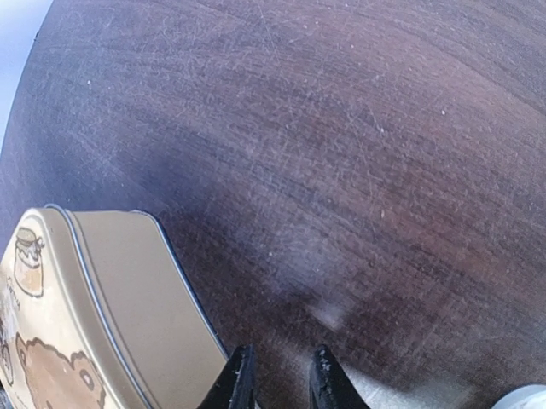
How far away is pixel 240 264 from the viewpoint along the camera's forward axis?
115mm

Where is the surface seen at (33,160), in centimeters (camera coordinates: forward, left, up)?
(22.0, 24.8, 4.3)

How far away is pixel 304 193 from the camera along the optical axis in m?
0.104

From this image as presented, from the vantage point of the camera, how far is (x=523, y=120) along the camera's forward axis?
0.235 feet

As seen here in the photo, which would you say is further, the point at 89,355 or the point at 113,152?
the point at 113,152

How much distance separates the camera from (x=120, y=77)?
15.5cm

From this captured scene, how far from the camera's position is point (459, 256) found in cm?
8.2

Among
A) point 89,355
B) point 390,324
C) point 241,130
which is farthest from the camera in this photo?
point 241,130

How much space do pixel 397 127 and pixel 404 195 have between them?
2.3 centimetres

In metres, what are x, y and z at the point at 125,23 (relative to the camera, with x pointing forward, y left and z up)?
(0.160, 0.108, 0.128)

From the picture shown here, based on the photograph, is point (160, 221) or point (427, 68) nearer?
point (427, 68)

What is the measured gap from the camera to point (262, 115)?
4.41 inches

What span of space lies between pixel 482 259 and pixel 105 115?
211mm

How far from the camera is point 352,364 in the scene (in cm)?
9.5

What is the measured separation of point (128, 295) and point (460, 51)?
0.497ft

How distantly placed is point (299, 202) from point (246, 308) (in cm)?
4.9

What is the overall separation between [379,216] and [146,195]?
0.112 m

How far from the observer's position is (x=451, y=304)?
0.082 m

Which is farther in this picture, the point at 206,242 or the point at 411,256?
the point at 206,242

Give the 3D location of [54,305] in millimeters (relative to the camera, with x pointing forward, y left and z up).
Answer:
(75, 77, -36)

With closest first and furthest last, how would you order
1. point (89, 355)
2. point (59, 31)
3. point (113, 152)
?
1. point (89, 355)
2. point (113, 152)
3. point (59, 31)

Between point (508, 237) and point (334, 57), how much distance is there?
0.297ft

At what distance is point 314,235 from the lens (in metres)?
0.103
